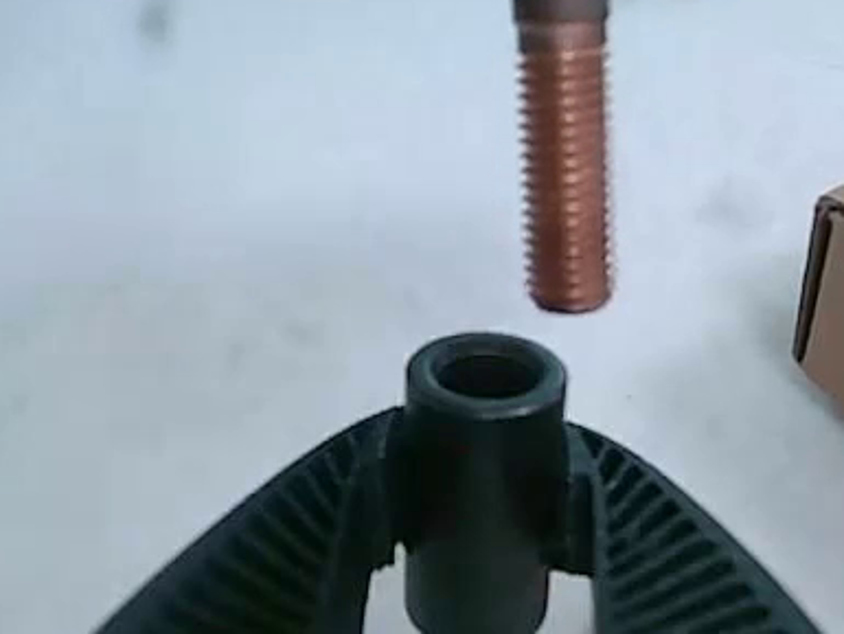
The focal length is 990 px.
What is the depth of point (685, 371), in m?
0.212
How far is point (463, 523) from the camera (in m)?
0.120
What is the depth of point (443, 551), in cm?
12.3
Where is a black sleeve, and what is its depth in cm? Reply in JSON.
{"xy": [485, 490], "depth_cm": 11.8}
